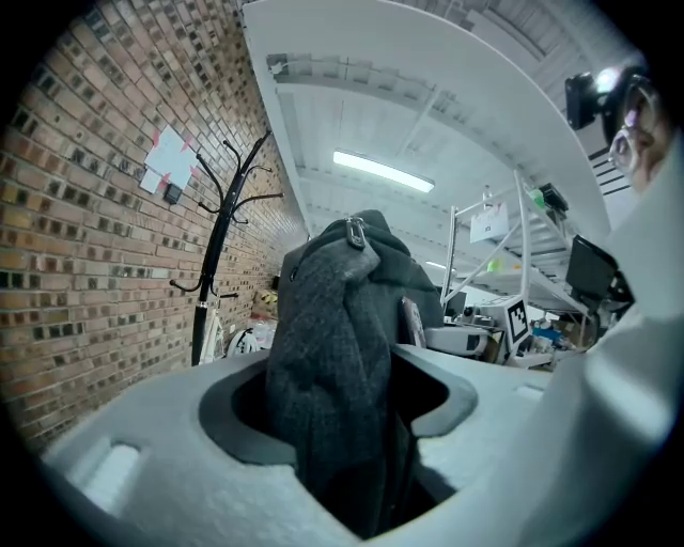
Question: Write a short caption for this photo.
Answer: Dark grey bag in front of a gripper

Question: Would point x=290, y=191 be farther from the viewpoint than point x=372, y=161? (yes/no)
Answer: Yes

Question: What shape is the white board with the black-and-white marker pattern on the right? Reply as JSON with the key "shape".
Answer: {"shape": "square"}

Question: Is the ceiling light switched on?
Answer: Yes, it is on.

Question: Point x=442, y=237 closer than point x=447, y=291? (yes/no)
Answer: No

Question: dist point x=447, y=291 to the coat rack at x=217, y=240, in meters?
Answer: About 1.36 m.

Question: I'm trying to figure out if point x=340, y=187 or the coat rack at x=217, y=240 is closer to the camera. Which?
Answer: The coat rack at x=217, y=240 sits closer.

